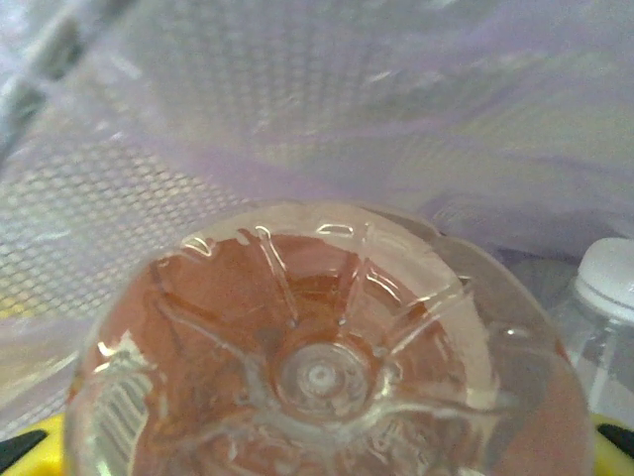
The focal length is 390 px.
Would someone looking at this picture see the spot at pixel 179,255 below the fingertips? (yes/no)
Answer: No.
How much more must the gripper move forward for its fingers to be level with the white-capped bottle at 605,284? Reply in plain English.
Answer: The gripper's remaining advance to be level with the white-capped bottle at 605,284 is 137 mm.
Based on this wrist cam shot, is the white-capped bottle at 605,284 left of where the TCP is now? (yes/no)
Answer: No.
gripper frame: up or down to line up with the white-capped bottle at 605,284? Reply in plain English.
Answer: In the gripper's own frame, pointing straight at the white-capped bottle at 605,284 requires the gripper to move down.
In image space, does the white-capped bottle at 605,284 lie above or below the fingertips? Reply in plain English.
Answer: In the picture, the white-capped bottle at 605,284 is above the fingertips.
